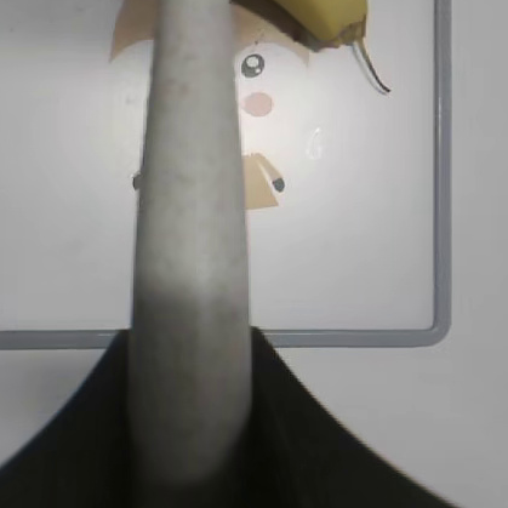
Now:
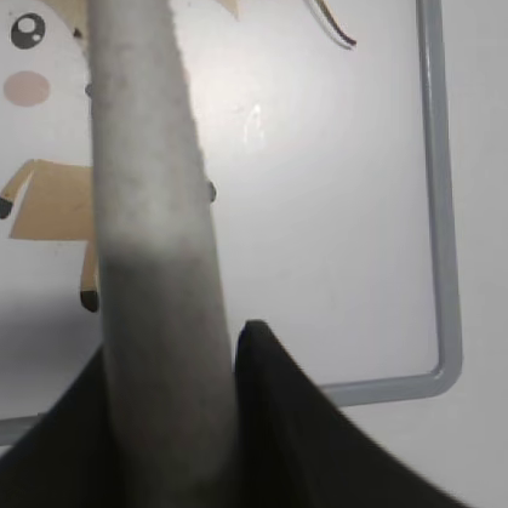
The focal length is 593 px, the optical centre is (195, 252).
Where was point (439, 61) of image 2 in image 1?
[447, 108]
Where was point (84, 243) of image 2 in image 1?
hidden
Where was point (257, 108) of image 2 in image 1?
[318, 129]
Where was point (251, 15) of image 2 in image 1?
[318, 65]
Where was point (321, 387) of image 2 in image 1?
[347, 331]
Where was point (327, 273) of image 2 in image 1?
[358, 250]
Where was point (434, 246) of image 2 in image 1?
[435, 238]
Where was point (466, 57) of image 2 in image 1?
[466, 107]
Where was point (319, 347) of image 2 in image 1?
[347, 302]
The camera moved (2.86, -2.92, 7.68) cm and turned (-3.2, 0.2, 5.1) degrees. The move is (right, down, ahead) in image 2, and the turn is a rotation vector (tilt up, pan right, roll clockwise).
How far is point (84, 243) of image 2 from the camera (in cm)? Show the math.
In image 1: hidden, so can't triangulate
Estimated depth ≈ 18.7 cm
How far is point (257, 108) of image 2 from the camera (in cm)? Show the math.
In image 1: (318, 129)
Lens distortion: small
Without the rotation = (318, 129) rotated by (3.2, -0.2, -5.1) degrees = (304, 84)
Shift in x = 304 - 257 = 47 px
Pixels from centre = 304 - 195 = 109 px
Depth = (focal length * move right - pixels from centre * move ahead) / shift = (593 * 2.86 - 109 * 7.68) / 47 = (1695.98 - 837.12) / 47 = 858.86 / 47 = 18.3 cm
